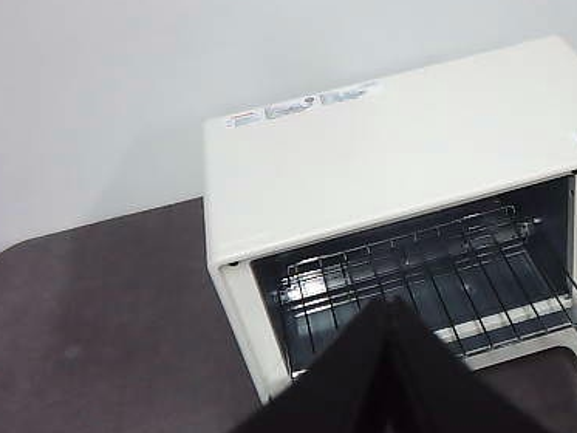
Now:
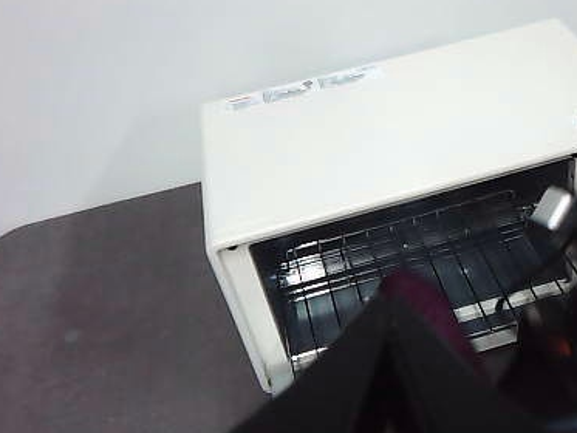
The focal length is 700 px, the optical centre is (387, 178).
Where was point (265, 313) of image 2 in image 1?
[265, 327]
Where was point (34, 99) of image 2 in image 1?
[38, 115]
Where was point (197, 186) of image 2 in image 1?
[198, 201]
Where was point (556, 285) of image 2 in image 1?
[556, 301]
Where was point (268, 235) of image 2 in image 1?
[269, 251]
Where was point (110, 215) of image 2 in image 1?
[112, 230]
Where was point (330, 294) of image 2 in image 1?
[331, 310]
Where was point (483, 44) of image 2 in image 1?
[483, 61]
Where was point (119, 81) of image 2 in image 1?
[122, 96]
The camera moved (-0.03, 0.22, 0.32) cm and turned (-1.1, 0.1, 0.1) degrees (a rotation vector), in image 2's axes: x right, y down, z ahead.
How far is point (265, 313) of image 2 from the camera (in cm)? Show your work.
Same point in image 1: (265, 327)
Lens distortion: small
Without the rotation = (265, 327) rotated by (1.1, -0.1, -0.1) degrees = (264, 313)
Shift in x = 264 − 265 = -1 px, too small to triangulate
Depth by eye ≈ 55.2 cm
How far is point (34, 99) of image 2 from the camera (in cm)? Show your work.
Same point in image 1: (38, 115)
Lens distortion: small
Without the rotation = (38, 115) rotated by (1.1, -0.1, -0.1) degrees = (36, 102)
Shift in y = 102 − 99 = 3 px, too small to triangulate
Depth by eye ≈ 80.9 cm
